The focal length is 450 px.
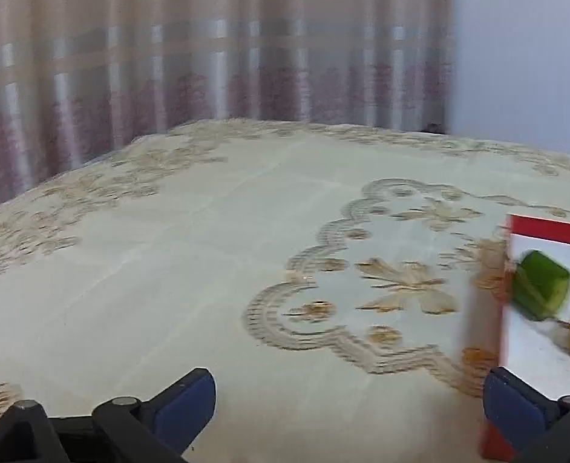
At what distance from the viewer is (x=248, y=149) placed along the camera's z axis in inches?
22.80

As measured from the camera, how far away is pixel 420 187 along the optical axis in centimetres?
43.9

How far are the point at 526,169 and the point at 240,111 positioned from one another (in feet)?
2.17

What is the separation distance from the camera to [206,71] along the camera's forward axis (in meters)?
0.88

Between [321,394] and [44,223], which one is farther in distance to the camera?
[44,223]

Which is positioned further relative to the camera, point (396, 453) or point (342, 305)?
point (342, 305)

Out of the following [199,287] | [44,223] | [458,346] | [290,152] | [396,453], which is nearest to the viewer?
[396,453]

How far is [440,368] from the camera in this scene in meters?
0.21

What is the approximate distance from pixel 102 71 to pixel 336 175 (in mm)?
518

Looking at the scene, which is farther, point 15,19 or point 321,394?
point 15,19

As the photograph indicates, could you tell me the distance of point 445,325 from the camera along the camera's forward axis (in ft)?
0.79

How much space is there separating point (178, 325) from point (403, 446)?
14.6 cm

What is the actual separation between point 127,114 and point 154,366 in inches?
27.45

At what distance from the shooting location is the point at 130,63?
2.617ft

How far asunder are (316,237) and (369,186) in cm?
12.4

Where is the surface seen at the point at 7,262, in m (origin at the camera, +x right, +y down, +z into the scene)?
(-0.244, 0.022, 0.342)

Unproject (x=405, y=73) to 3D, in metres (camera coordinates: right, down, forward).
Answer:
(0.338, -0.466, 1.233)

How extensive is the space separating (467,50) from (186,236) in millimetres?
1167

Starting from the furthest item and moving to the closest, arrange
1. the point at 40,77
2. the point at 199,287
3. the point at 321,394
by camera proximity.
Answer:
the point at 40,77
the point at 199,287
the point at 321,394

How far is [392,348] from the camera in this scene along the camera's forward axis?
0.23m

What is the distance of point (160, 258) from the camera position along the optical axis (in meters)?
0.33

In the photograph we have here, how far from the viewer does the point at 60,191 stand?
1.614ft

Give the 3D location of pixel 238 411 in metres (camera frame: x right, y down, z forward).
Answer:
(-0.023, 0.081, 0.194)
